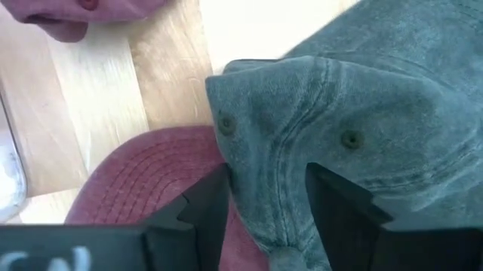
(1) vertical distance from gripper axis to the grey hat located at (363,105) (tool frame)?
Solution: up: 3.1 cm
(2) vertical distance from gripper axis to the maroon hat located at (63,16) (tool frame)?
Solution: up: 6.7 cm
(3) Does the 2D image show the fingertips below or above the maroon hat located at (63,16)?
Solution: below
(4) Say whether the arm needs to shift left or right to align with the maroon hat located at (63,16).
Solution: left
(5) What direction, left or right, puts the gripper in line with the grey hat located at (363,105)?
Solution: right
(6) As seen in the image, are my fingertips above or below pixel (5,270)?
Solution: above
